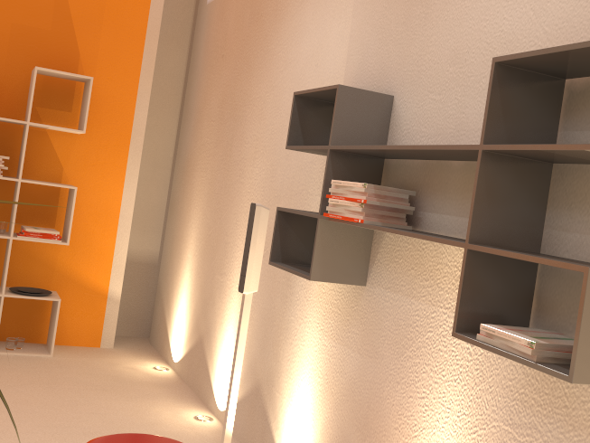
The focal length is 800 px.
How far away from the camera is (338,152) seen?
10.5 feet

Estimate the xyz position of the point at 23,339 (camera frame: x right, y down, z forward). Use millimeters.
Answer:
(-1952, 845, 5807)

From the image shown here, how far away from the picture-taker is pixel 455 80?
9.34 feet

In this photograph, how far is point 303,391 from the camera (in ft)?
12.2

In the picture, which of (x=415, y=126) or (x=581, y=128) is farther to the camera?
(x=415, y=126)

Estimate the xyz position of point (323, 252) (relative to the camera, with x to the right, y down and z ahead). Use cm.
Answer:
(12, 12, 321)

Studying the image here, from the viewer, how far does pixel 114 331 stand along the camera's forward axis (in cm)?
627

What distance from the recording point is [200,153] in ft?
19.5

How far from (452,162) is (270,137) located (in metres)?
1.92

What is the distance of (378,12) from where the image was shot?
3494 mm

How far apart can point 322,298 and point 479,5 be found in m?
1.52

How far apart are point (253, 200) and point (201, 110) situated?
1592 mm

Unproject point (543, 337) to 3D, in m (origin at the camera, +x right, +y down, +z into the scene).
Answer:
(0.63, 0.29, 2.03)

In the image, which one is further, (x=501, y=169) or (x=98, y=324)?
(x=98, y=324)

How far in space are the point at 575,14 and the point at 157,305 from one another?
4864 millimetres

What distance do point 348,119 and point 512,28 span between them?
82 centimetres

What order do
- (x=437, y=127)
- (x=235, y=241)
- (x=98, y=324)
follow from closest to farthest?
(x=437, y=127) < (x=235, y=241) < (x=98, y=324)

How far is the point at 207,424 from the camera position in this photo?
4673 millimetres

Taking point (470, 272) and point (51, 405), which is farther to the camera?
point (51, 405)

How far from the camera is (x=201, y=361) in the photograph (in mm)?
5274

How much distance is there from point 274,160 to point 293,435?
151 centimetres

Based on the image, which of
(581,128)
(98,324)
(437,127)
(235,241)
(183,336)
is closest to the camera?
(581,128)

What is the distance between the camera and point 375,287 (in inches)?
127
